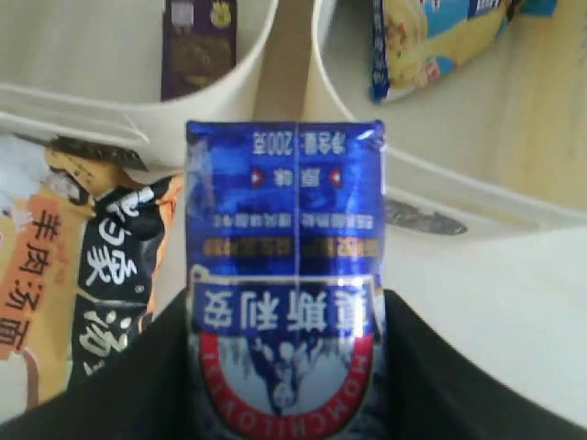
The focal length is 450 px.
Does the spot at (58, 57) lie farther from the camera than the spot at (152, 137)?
Yes
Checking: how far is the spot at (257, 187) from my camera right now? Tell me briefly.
The spot at (257, 187) sits 87 mm from the camera.
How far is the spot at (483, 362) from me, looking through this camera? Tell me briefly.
In camera coordinates, the spot at (483, 362) has a depth of 309 mm.
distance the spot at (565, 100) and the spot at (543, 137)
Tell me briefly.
Measured in 3D, the distance from the spot at (565, 100) to the spot at (543, 137) is 27 mm.
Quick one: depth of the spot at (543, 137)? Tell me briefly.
The distance from the camera to the spot at (543, 137) is 305 mm.
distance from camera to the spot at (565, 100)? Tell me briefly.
From where the picture was taken, the spot at (565, 100) is about 292 mm away.
